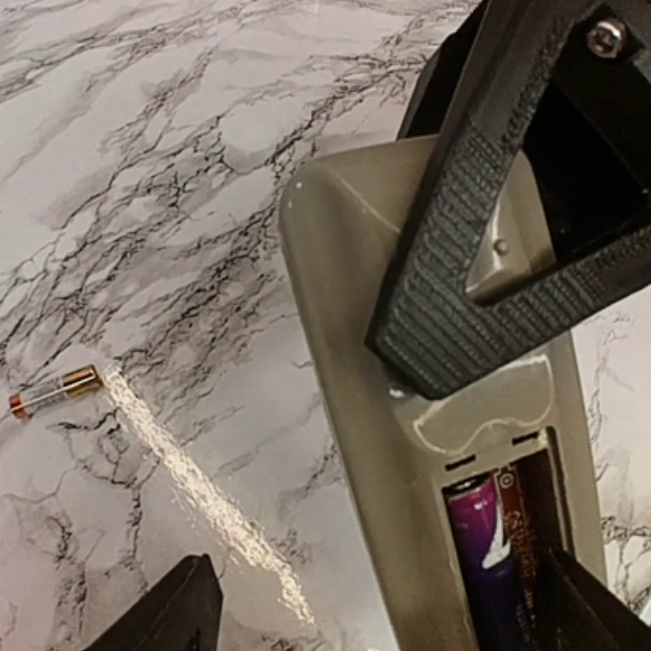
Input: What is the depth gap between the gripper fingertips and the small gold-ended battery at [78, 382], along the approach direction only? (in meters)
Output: 0.108
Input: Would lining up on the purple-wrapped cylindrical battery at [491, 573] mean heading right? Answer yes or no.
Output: Yes
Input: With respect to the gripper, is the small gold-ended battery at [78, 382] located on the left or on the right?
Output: left
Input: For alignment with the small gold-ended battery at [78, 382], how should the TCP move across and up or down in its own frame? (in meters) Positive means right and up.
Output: [-0.128, -0.023]
